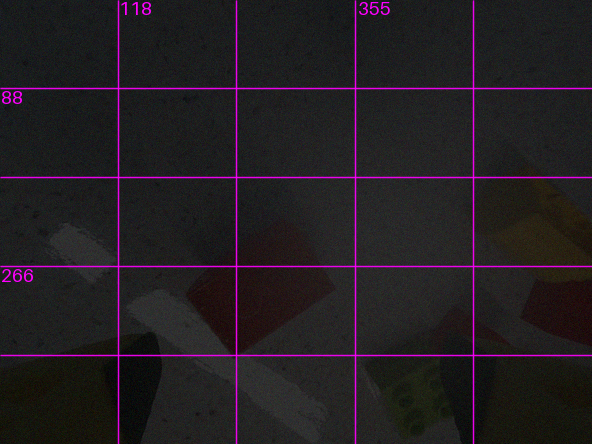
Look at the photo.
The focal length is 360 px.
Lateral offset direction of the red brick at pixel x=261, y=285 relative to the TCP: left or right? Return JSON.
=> {"estimate": "left"}
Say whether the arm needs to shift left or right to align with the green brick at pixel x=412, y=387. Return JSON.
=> {"estimate": "right"}
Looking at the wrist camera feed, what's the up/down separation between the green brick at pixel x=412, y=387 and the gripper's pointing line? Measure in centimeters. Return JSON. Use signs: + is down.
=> {"down_cm": 6.7}
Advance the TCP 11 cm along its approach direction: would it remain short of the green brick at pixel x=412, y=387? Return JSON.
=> {"estimate": false}
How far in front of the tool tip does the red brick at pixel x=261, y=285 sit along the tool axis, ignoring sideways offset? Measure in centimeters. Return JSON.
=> {"estimate_cm": 4.3}
